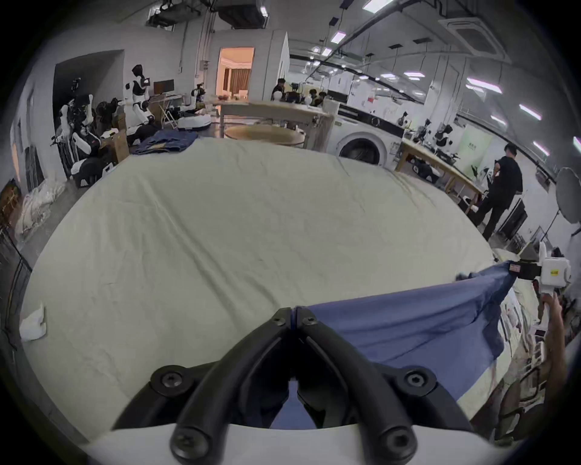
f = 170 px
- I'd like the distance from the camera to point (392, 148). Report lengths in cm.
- Roughly 112.0 cm.
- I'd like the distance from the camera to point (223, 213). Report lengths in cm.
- Roughly 35.3 cm.
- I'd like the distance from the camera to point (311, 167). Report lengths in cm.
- Roughly 62.4 cm.
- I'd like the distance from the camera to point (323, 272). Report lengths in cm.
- Roughly 29.9 cm.
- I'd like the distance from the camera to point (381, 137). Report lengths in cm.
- Roughly 106.3 cm.
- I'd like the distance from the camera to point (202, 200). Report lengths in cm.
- Roughly 37.0 cm.
